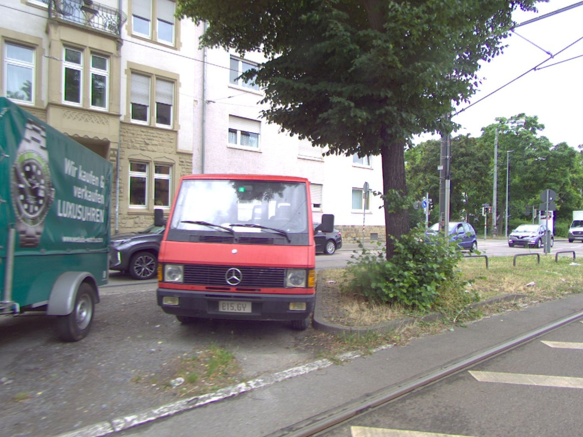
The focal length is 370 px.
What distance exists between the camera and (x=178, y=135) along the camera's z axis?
1661 centimetres

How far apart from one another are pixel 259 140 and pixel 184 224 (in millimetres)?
15947

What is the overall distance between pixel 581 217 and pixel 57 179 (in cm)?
4557

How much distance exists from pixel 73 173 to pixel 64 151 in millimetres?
320

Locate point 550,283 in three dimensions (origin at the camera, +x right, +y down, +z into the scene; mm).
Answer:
(5586, 1358, 8352)

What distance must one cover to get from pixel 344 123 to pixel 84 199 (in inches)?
153

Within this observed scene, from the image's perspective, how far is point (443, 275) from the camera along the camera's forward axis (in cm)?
596

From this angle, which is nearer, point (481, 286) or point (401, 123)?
point (401, 123)

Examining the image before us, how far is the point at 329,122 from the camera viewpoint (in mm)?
5484

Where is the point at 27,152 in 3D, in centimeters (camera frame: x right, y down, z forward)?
(-257, -62, 346)

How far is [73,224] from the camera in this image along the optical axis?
4416 millimetres

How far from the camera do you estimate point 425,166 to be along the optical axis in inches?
1785

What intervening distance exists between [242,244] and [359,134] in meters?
4.07

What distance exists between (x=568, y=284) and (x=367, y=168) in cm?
1713

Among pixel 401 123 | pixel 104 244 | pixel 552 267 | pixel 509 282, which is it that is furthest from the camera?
pixel 552 267

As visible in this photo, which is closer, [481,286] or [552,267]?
[481,286]

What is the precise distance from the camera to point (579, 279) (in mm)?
9360

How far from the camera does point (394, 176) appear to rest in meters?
6.29

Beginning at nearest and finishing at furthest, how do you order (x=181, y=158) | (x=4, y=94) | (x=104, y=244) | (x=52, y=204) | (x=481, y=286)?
(x=4, y=94)
(x=52, y=204)
(x=104, y=244)
(x=481, y=286)
(x=181, y=158)

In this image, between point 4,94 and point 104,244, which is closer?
point 4,94

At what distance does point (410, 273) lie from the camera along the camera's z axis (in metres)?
5.71

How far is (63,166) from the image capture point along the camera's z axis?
4125 mm

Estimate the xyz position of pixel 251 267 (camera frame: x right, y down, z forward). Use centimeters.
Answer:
(-44, 50, 396)
